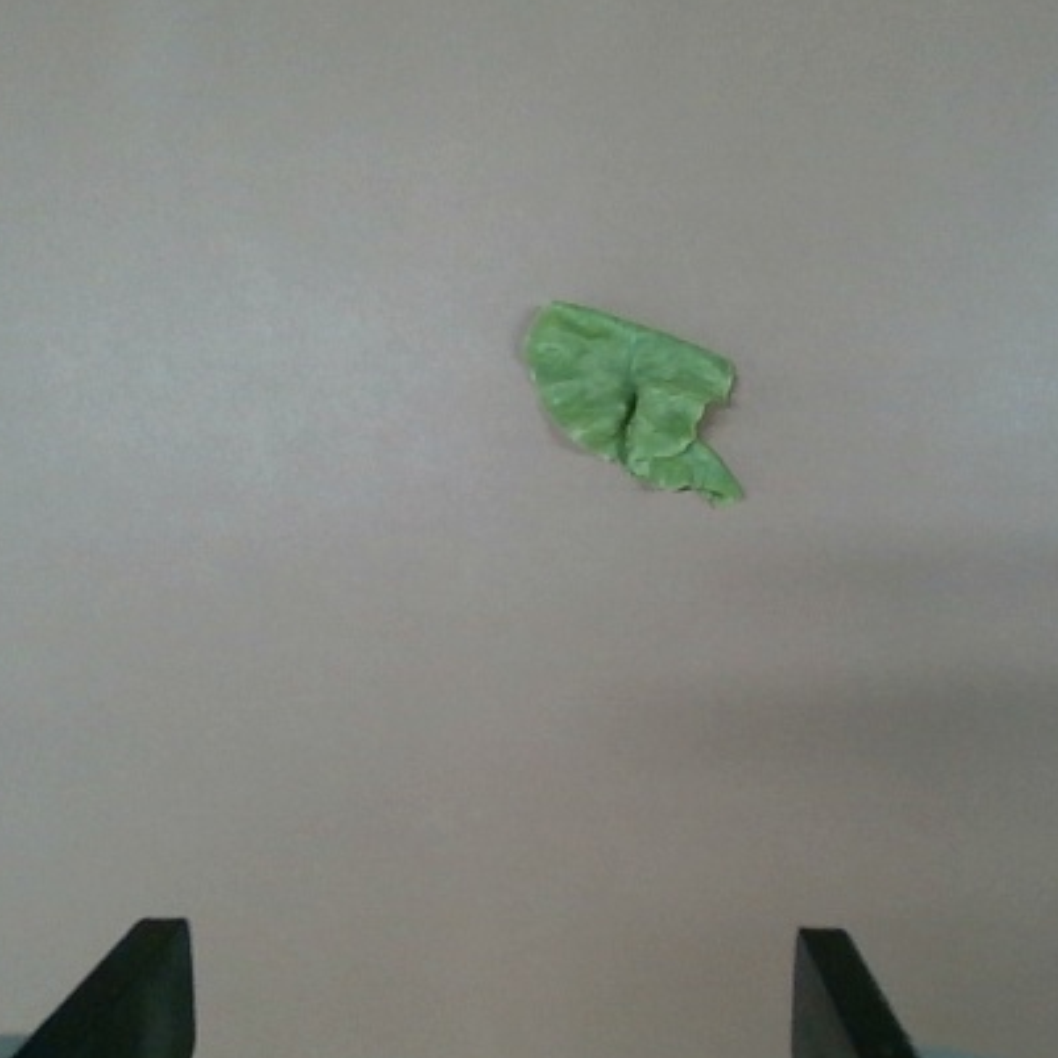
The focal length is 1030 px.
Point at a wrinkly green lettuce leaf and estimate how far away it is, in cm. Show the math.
Pixel: (623, 389)
Edges: (618, 463), (664, 334)
Size in pixels = sqrt((664 - 618)**2 + (463 - 334)**2) = 137 px
Actual size ~ 7.6 cm
Distance = focal length * actual size / size in pixels = 1030 * 7.6 / 137 = 57.1 cm
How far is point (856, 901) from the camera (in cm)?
61.9
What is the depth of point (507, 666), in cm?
60.7
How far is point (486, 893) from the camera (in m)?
0.625
